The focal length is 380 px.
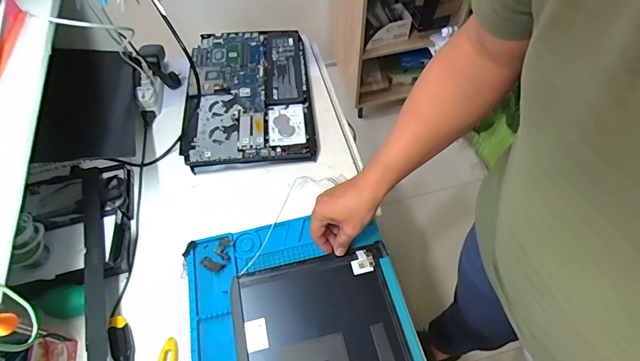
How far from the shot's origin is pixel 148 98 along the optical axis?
0.796 m

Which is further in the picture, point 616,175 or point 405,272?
point 405,272

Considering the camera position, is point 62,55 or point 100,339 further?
point 62,55

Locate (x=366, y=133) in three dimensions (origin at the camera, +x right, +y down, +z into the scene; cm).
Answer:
(22.4, -22.6, 181.1)

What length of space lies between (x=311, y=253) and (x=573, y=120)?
1.499 feet

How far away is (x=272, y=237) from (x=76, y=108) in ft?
2.411

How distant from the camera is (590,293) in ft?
0.879

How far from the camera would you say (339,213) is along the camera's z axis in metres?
0.543

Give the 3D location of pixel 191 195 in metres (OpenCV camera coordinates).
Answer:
(-0.252, 0.029, 0.735)

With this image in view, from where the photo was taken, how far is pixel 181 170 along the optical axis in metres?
0.737

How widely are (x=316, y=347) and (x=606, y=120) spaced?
45.7 centimetres

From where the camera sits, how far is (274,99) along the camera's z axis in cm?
78.6

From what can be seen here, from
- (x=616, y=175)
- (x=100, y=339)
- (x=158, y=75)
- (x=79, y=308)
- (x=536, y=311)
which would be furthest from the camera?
(x=158, y=75)

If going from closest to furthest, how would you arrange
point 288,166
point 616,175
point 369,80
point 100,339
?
1. point 616,175
2. point 100,339
3. point 288,166
4. point 369,80

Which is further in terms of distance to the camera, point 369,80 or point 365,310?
point 369,80

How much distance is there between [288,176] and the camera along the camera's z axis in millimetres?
732

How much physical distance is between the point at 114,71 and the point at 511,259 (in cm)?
99.8

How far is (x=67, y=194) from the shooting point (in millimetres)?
699

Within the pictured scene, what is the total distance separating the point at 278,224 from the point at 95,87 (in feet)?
2.256

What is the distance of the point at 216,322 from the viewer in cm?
56.7

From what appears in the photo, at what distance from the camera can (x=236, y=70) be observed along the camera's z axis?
2.759 ft

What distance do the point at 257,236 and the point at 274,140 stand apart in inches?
7.55

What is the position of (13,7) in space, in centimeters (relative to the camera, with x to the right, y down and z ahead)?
(-45.5, -25.7, 55.9)
